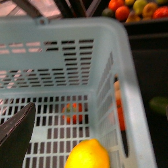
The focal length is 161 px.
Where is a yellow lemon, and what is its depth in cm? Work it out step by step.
Location: (87, 153)
Opposite edges: (69, 153), (108, 153)
Size in the image = 108 - 69 = 39 px
Physical size ≈ 6.9 cm
Depth = focal length · physical size / size in the image = 161 · 6.9 / 39 = 28.5 cm
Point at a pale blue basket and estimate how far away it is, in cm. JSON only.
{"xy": [59, 55], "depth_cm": 29.5}
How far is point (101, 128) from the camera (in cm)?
32.8
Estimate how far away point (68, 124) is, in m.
0.37
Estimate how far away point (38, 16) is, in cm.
23.8
